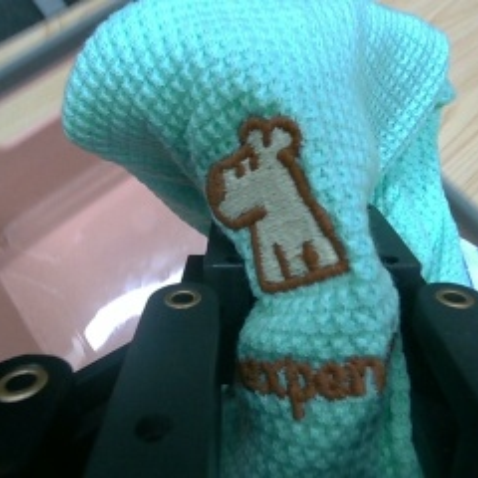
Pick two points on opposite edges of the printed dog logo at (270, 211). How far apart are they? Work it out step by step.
Real size ≈ 2.9 cm
Endpoints: (241, 130), (297, 285)
Size in pixels = √((297 - 241)² + (285 - 130)²) = 165 px
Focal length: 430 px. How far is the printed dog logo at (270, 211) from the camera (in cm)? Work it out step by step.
Depth = focal length × real size / size in pixels = 430 × 2.9 / 165 = 7.6 cm
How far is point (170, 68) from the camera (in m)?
0.077
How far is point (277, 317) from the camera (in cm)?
7.4
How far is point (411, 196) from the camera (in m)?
0.110
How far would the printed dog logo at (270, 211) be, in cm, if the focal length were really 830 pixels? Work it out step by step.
Depth = focal length × real size / size in pixels = 830 × 2.9 / 165 = 14.6 cm
